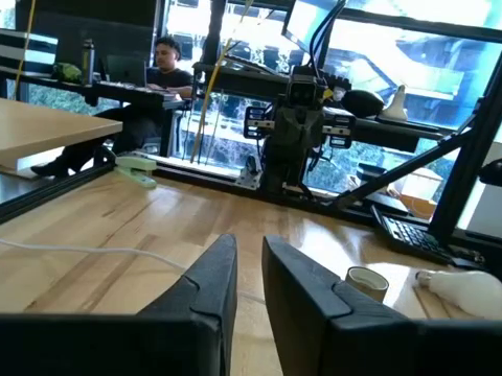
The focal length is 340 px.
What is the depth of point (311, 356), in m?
0.065
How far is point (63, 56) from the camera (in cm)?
264.3
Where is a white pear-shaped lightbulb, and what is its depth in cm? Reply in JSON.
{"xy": [471, 288], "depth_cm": 45.1}
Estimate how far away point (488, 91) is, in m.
0.585
